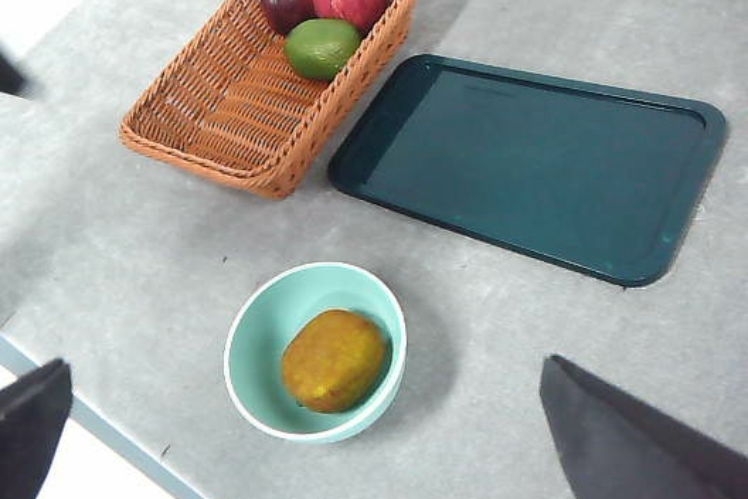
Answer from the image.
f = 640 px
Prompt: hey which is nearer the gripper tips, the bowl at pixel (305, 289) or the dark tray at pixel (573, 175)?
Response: the bowl

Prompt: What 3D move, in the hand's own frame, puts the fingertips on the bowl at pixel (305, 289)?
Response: left by 0.1 cm / down by 13.4 cm / forward by 29.7 cm

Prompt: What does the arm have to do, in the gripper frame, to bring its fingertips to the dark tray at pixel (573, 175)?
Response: right by 19.5 cm / down by 6.4 cm / forward by 34.6 cm

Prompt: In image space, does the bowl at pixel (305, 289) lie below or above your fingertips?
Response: above

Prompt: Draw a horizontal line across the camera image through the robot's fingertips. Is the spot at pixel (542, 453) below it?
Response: yes

